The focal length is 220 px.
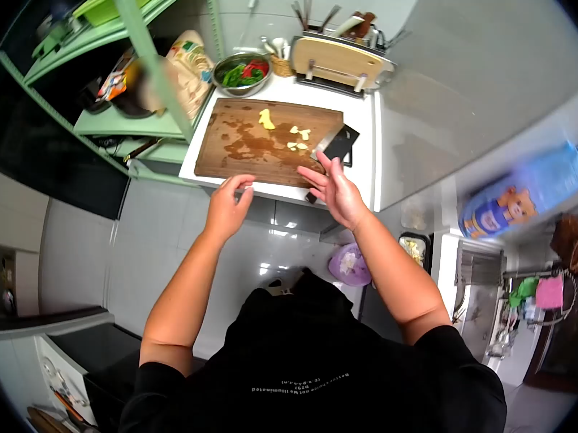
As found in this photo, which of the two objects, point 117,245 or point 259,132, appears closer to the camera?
point 259,132

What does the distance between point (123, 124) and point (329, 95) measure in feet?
2.599

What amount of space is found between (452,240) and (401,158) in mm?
349

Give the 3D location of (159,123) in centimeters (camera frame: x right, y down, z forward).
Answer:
(-47.4, -33.9, 65.9)

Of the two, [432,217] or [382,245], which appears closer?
[382,245]

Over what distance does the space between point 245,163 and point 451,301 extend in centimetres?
84.4

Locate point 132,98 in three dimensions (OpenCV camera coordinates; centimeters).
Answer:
(-53.0, -39.4, 53.0)

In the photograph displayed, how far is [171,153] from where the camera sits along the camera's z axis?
930 mm

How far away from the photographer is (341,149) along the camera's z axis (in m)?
0.650

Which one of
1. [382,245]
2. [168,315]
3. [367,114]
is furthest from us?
[367,114]

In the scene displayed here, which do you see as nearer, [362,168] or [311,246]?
[362,168]

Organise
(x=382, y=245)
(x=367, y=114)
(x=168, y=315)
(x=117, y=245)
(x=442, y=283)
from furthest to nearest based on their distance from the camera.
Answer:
(x=117, y=245)
(x=367, y=114)
(x=442, y=283)
(x=382, y=245)
(x=168, y=315)

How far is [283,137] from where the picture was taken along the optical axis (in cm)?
63.9

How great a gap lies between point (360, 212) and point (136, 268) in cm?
138.6

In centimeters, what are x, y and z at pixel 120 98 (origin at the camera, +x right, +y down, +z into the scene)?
(-59.0, -40.9, 52.5)

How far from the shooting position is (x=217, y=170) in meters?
0.609

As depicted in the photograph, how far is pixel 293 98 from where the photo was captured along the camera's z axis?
689 millimetres

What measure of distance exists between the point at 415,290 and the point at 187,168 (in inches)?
25.48

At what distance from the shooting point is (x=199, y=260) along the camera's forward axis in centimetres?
33.2

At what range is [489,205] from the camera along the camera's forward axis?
258 millimetres

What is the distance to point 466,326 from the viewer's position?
738 millimetres

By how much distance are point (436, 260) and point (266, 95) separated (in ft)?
2.731

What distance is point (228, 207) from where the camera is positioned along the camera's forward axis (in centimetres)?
36.4
